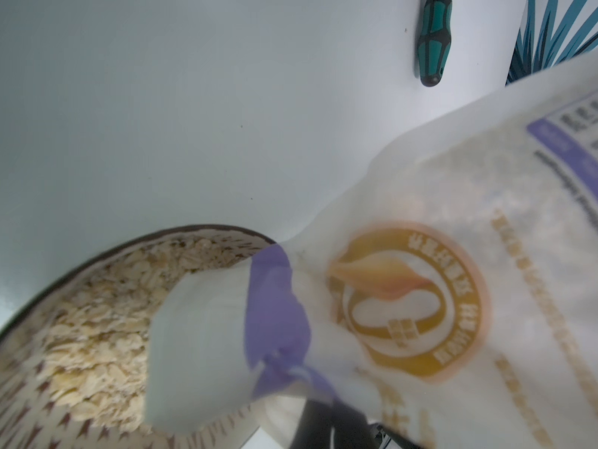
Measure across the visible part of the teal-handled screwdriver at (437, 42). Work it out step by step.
Real size ≈ 2.9 cm
Edges: (418, 39), (450, 45)
Apparent size = sqrt((450 - 418)^2 + (45 - 39)^2) = 33 px
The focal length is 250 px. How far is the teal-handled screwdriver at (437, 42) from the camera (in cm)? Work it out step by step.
Distance from the camera = focal length * real size / apparent size = 250 * 2.9 / 33 = 22.0 cm
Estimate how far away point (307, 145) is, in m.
0.18
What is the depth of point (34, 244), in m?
0.10
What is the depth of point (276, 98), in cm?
15.5
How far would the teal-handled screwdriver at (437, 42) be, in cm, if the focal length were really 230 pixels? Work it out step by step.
Distance from the camera = focal length * real size / apparent size = 230 * 2.9 / 33 = 20.2 cm
